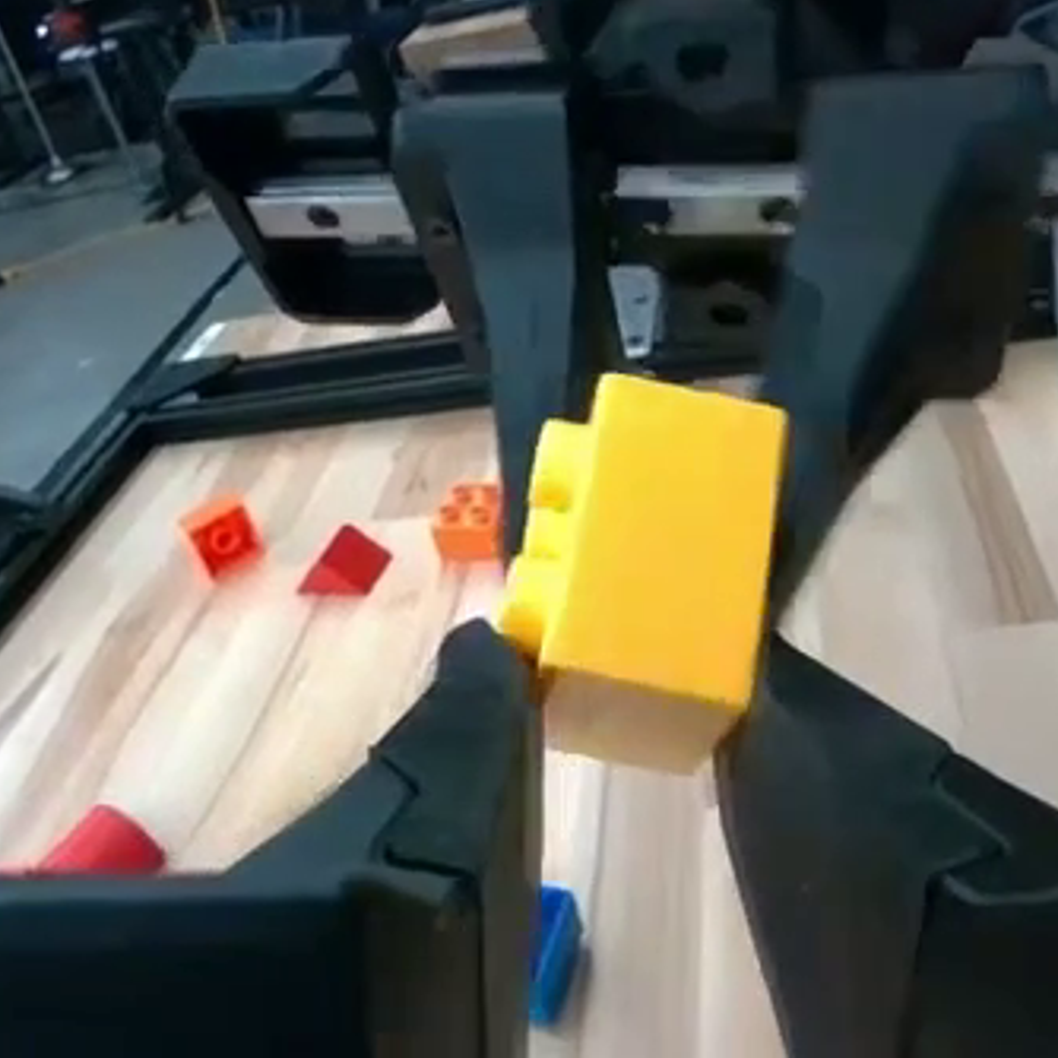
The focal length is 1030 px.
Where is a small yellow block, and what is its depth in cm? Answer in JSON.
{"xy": [638, 568], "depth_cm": 9.5}
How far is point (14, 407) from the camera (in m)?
3.286
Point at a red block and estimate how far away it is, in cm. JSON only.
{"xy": [350, 565], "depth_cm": 49.0}
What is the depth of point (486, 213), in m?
0.147
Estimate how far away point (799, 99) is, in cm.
15.4
